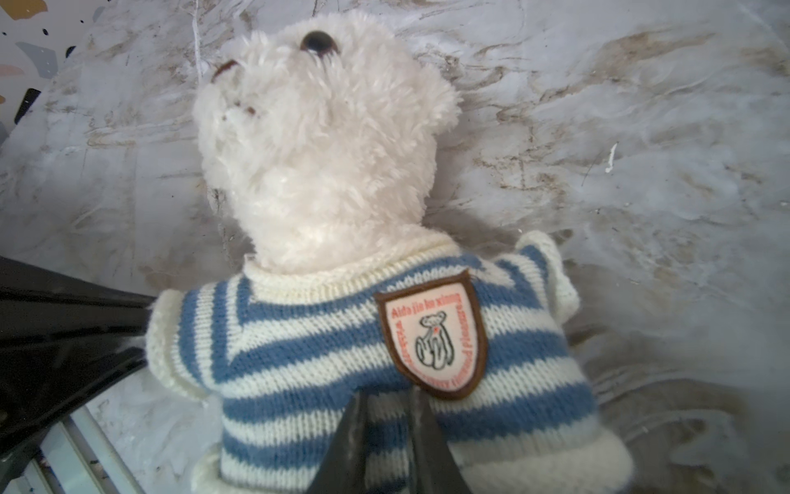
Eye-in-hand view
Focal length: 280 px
the badge at 431,338 horizontal side vs hand:
Right.
wrist cam up-down from the gripper axis to the badge at 431,338:
Up by 2.1 cm.
forward gap from fingertips along the gripper's axis to the badge at 431,338:
0.7 cm.
